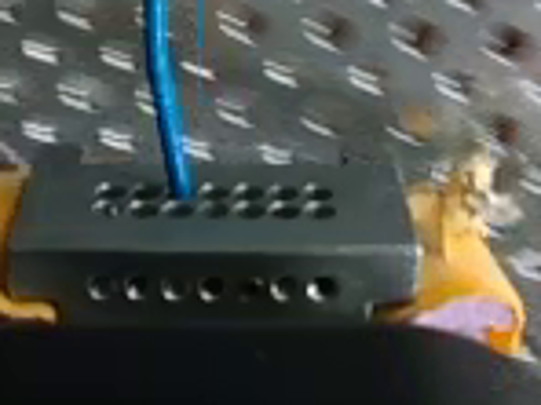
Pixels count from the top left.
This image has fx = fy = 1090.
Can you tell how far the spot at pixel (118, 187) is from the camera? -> 12.1cm
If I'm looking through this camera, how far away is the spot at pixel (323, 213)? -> 11.8cm
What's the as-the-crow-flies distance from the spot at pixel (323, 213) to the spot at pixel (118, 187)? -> 2.3cm
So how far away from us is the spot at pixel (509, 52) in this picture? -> 25.2cm
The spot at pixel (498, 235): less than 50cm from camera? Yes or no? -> yes
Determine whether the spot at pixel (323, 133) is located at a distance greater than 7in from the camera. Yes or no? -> yes
